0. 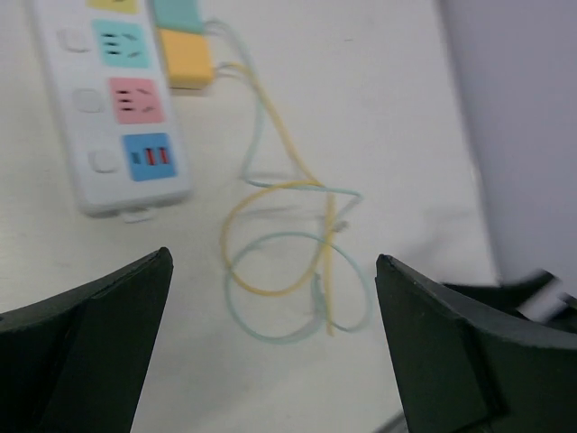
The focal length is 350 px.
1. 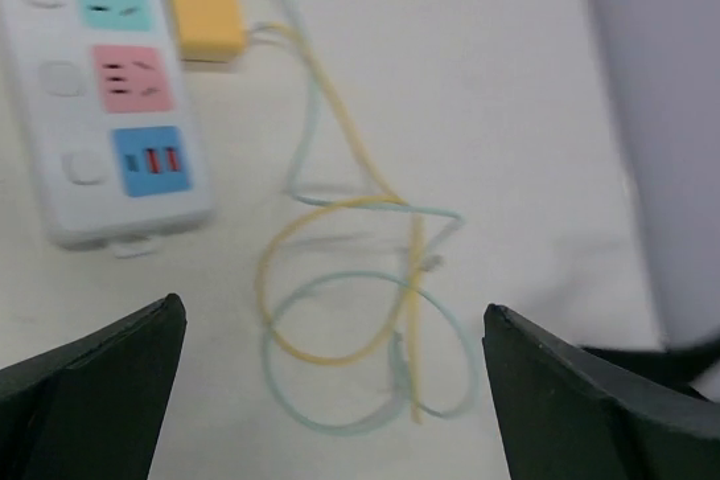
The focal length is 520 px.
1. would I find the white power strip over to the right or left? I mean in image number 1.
Left
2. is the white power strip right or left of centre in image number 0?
Left
